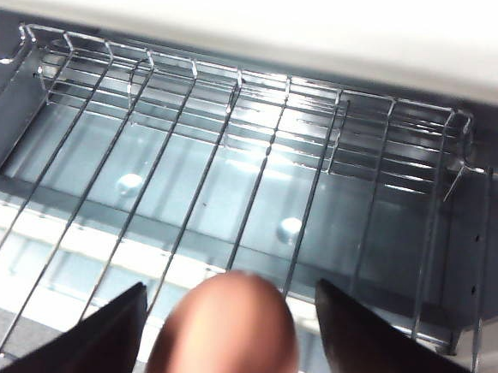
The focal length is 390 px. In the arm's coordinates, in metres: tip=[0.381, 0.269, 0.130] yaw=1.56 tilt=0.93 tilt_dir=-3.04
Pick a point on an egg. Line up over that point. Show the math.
Egg: at (221, 344)
Going straight down, the gripper lands at: (233, 293)
Gap right in the picture ≈ -0.001 m
Gap up in the picture ≈ -0.019 m
Picture right, in the arm's axes = (cos(yaw), sin(yaw)) = (cos(1.56), sin(1.56)) = (0.011, 1.000)
Picture up, in the arm's axes = (-sin(yaw), cos(yaw)) = (-1.000, 0.011)
Move = gap right · picture right + gap up · picture up = -0.001 · (0.011, 1.000) + (-0.019) · (-1.000, 0.011) = (0.019, -0.001) m
Target = tip + move = (0.381, 0.269) + (0.019, -0.001) = (0.400, 0.268) m
Distance to move = √(0.019² + (-0.001)²) = 0.019 m
Lined up before the move (within 0.02 m)? 0.019 < 0.02, so yes
